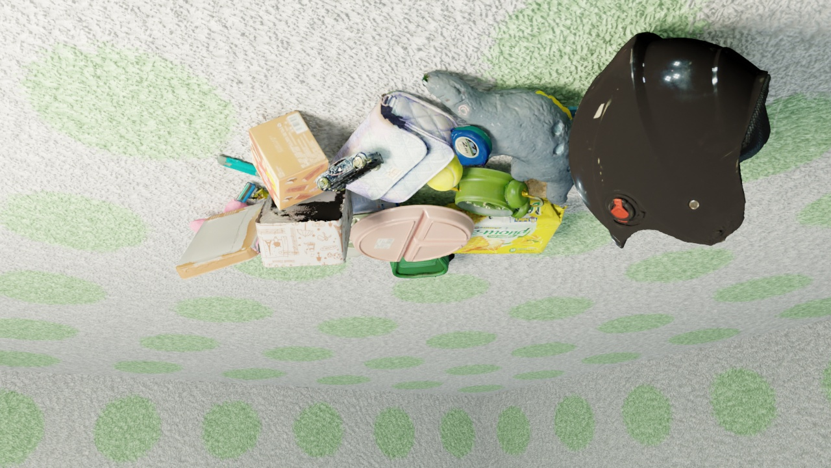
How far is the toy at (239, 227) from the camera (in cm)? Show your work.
Edges: (191, 240), (285, 210)
Physical size ≈ 18.6 cm
Size in the image = √((285 - 191)² + (240 - 210)²) = 99 px
Focal length ≈ 600 px
Distance = focal length · physical size / size in the image = 600 · 18.6 / 99 = 112.7 cm
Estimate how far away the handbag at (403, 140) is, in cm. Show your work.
Edges: (436, 105), (363, 196)
Physical size ≈ 17.4 cm
Size in the image = √((436 - 363)² + (196 - 105)²) = 117 px
Distance = focal length · physical size / size in the image = 600 · 17.4 / 117 = 89.2 cm
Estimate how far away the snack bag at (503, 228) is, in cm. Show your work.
Edges: (466, 213), (564, 213)
Physical size ≈ 19.4 cm
Size in the image = 564 - 466 = 98 px
Distance = focal length · physical size / size in the image = 600 · 19.4 / 98 = 118.8 cm
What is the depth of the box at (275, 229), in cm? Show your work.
Edges: (189, 243), (350, 229)
Physical size ≈ 25.6 cm
Size in the image = √((350 - 189)² + (243 - 229)²) = 162 px
Distance = focal length · physical size / size in the image = 600 · 25.6 / 162 = 94.8 cm
